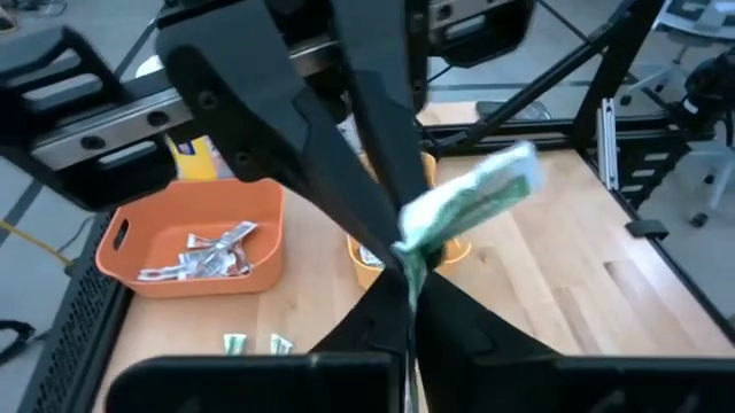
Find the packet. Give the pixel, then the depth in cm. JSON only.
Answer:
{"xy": [416, 234], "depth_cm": 8.5}

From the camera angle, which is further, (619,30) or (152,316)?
(619,30)

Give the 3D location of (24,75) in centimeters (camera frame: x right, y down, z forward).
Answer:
(-9.9, -3.9, 10.5)

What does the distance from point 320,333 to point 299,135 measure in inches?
14.92

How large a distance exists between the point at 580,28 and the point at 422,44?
12.325 feet

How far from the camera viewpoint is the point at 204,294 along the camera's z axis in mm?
456

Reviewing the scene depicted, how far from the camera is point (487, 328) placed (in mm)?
66

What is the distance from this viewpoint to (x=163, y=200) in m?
0.498

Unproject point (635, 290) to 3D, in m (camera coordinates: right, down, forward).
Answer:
(0.345, 0.105, 0.479)

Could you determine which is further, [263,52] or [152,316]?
[152,316]

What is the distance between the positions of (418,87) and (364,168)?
5.8 cm

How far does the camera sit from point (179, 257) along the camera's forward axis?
492 millimetres

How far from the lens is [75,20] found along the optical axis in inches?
118.22

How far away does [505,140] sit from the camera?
0.672 metres

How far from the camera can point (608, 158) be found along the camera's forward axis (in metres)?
0.617

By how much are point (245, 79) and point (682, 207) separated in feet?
7.102

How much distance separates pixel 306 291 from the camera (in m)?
0.470

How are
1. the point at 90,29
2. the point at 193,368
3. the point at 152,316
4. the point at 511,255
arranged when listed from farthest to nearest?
the point at 90,29, the point at 511,255, the point at 152,316, the point at 193,368
